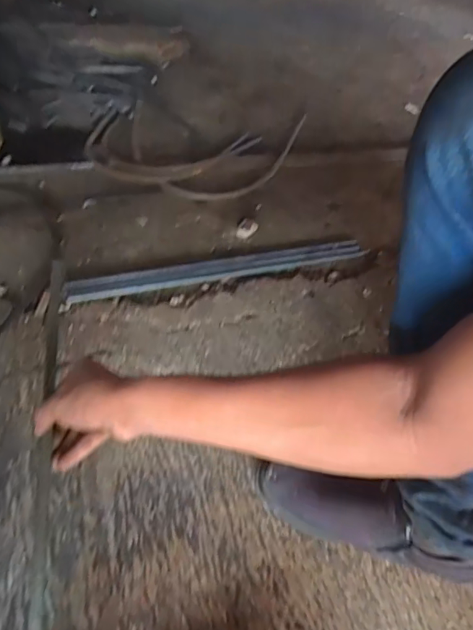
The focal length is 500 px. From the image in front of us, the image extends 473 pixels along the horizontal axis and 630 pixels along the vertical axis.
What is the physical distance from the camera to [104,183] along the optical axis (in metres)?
0.941

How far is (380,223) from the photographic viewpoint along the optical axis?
3.059 feet

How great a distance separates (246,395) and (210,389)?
0.031m

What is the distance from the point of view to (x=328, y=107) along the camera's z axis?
138.0cm

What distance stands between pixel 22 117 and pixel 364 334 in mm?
904

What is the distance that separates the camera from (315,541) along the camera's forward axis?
1.809 ft

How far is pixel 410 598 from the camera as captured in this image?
524mm

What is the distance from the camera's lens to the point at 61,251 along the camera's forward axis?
826 mm

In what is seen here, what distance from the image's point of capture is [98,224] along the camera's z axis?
2.909ft

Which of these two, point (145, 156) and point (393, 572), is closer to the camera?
point (393, 572)

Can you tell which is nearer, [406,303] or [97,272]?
[406,303]

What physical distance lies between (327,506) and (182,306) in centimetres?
36.8

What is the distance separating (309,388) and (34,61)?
1.223 metres

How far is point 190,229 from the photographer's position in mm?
909

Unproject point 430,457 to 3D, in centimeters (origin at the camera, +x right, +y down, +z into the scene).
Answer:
(13.0, 9.6, 33.0)

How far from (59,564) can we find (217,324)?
0.368 metres

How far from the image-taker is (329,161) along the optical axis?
1095 millimetres

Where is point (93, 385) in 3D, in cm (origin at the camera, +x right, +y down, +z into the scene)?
(-12.3, 6.1, 42.7)

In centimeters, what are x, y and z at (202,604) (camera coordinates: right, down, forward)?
(-3.5, 29.7, 50.6)

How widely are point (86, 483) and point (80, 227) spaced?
0.464 m

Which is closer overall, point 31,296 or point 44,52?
point 31,296

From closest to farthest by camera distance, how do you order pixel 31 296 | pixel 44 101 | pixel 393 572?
pixel 393 572, pixel 31 296, pixel 44 101

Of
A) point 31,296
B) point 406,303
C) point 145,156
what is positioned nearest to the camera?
point 406,303
